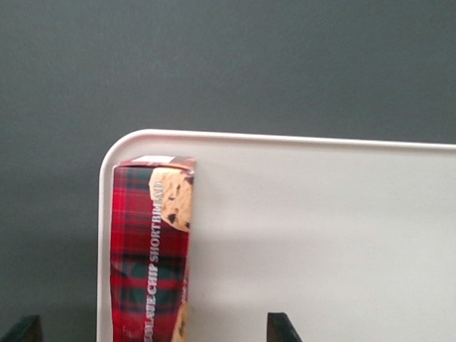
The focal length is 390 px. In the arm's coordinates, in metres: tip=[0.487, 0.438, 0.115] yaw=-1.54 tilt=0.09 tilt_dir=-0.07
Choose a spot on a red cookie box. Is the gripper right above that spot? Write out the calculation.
Red cookie box: pixel (152, 285)
Spot straight below the gripper: (151, 315)
Gap right in the image ≈ 0.000 m
Gap up in the image ≈ 0.014 m
Image right, in the arm's axes = (cos(yaw), sin(yaw)) = (cos(-1.54), sin(-1.54)) = (0.031, -1.000)
Image up, in the arm's axes = (-sin(yaw), cos(yaw)) = (1.000, 0.031)
Move = gap right · image right + gap up · image up = 0.000 · (0.031, -1.000) + 0.014 · (1.000, 0.031) = (0.014, 0.000) m
Goal = tip + move = (0.487, 0.438) + (0.014, 0.000) = (0.501, 0.438) m
Length of the move = √(0.014² + 0.000²) = 0.014 m
Lined up (within 0.02 m)? 0.014 < 0.02, so yes
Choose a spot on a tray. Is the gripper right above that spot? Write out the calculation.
Tray: pixel (336, 248)
Spot straight below the gripper: (151, 315)
Gap right in the image ≈ 0.116 m
Gap up in the image ≈ 0.007 m
Image right, in the arm's axes = (cos(yaw), sin(yaw)) = (cos(-1.54), sin(-1.54)) = (0.031, -1.000)
Image up, in the arm's axes = (-sin(yaw), cos(yaw)) = (1.000, 0.031)
Move = gap right · image right + gap up · image up = 0.116 · (0.031, -1.000) + 0.007 · (1.000, 0.031) = (0.011, -0.116) m
Goal = tip + move = (0.487, 0.438) + (0.011, -0.116) = (0.498, 0.322) m
Length of the move = √(0.011² + (-0.116)²) = 0.117 m
Lined up (within 0.02 m)? 0.117 ≥ 0.02, so no
